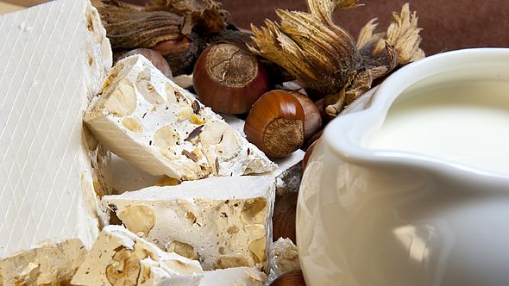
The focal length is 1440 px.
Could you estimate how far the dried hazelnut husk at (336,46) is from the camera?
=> The scene depth at the dried hazelnut husk at (336,46) is 404 millimetres.
